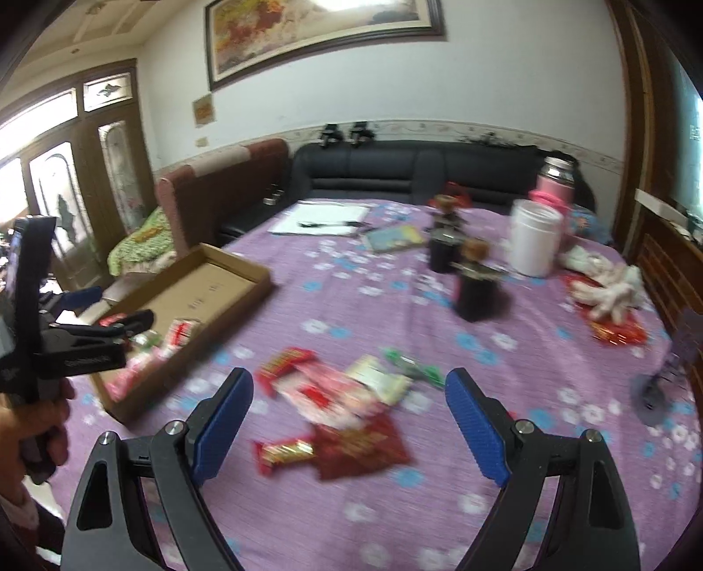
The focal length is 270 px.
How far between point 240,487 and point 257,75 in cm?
233.7

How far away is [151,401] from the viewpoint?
0.237 m

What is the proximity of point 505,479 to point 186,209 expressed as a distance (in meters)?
1.491

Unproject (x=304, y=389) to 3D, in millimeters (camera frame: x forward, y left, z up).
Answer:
(238, 42, -87)

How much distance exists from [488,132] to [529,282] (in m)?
1.357

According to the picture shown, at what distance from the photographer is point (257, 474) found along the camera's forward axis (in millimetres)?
182

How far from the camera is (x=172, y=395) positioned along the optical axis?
247 mm

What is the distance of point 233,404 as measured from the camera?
0.296 feet

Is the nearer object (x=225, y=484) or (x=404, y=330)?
(x=225, y=484)

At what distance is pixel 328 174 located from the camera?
149.3 centimetres

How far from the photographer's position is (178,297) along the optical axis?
0.389 m

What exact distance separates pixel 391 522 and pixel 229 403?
159 millimetres

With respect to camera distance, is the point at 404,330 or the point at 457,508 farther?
the point at 404,330

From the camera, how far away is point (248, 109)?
1.667 meters

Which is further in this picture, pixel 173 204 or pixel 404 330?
pixel 173 204

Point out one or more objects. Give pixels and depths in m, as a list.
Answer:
- black sofa (417, 171): 1.290 m
- red bar (285, 362): 0.261 m
- pink flask (556, 184): 0.342 m
- white tub (535, 241): 0.335 m
- green packet (413, 364): 0.249 m
- cream packet (377, 380): 0.241 m

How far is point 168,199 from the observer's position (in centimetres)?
108.1

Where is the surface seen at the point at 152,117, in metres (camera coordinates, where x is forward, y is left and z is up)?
(1.996, 2.314, 2.088)
